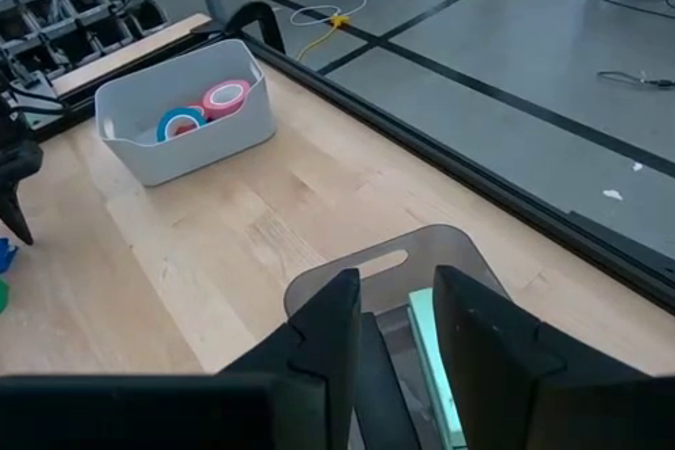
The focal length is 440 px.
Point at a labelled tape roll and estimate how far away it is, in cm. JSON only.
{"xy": [183, 118], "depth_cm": 53.1}
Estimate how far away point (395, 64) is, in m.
2.236
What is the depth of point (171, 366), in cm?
36.9
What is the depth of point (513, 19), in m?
2.351
